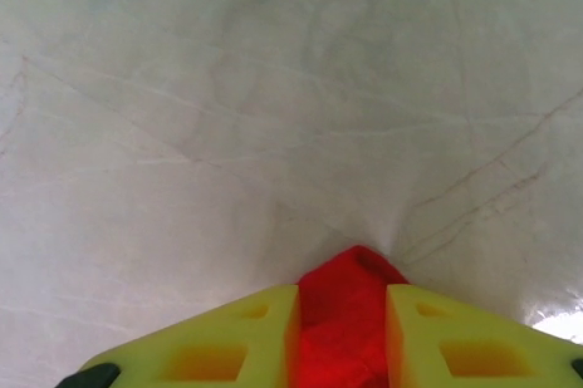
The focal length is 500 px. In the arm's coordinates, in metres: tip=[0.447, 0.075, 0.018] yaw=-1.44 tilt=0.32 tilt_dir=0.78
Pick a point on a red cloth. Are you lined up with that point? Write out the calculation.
Red cloth: pixel (343, 386)
Going straight down, the gripper lands at: (343, 305)
Offset right in the picture: about 0.001 m
Offset up in the picture: about -0.018 m
Picture right, in the arm's axes = (cos(yaw), sin(yaw)) = (cos(-1.44), sin(-1.44)) = (0.130, -0.991)
Picture up, in the arm's axes = (-sin(yaw), cos(yaw)) = (0.991, 0.130)
Move = offset right * picture right + offset up * picture up = 0.001 * (0.130, -0.991) + (-0.018) * (0.991, 0.130) = (-0.018, -0.003) m
New position = tip + move = (0.447, 0.075) + (-0.018, -0.003) = (0.429, 0.072) m
Length of the move = sqrt((-0.018)^2 + (-0.003)^2) = 0.018 m
Lined up (within 0.02 m)? 0.018 < 0.02, so yes
